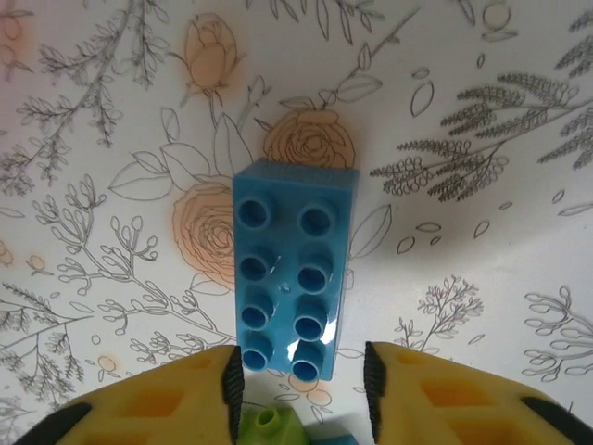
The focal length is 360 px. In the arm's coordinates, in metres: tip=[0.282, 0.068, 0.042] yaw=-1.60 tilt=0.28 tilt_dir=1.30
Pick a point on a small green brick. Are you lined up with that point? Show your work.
Small green brick: at (269, 426)
Where the gripper would land: (311, 338)
Offset right in the picture ≈ -0.020 m
Offset up in the picture ≈ -0.058 m
Picture right, in the arm's axes = (cos(yaw), sin(yaw)) = (cos(-1.60), sin(-1.60)) = (-0.029, -1.000)
Picture up, in the arm's axes = (-sin(yaw), cos(yaw)) = (1.000, -0.029)
Move = offset right * picture right + offset up * picture up = -0.020 * (-0.029, -1.000) + (-0.058) * (1.000, -0.029) = (-0.057, 0.022) m
Target = tip + move = (0.282, 0.068) + (-0.057, 0.022) = (0.225, 0.090) m
Distance to move = sqrt((-0.057)^2 + 0.022^2) = 0.061 m
Lined up (within 0.02 m)? 0.061 >= 0.02, so no
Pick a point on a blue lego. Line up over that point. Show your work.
Blue lego: at (291, 208)
Where the gripper would land: (311, 338)
Offset right in the picture ≈ -0.005 m
Offset up in the picture ≈ 0.037 m
Picture right, in the arm's axes = (cos(yaw), sin(yaw)) = (cos(-1.60), sin(-1.60)) = (-0.029, -1.000)
Picture up, in the arm's axes = (-sin(yaw), cos(yaw)) = (1.000, -0.029)
Move = offset right * picture right + offset up * picture up = -0.005 * (-0.029, -1.000) + 0.037 * (1.000, -0.029) = (0.037, 0.004) m
Target = tip + move = (0.282, 0.068) + (0.037, 0.004) = (0.319, 0.072) m
Distance to move = sqrt(0.037^2 + 0.004^2) = 0.037 m
Lined up to begin with (within 0.02 m)? 0.037 >= 0.02, so no
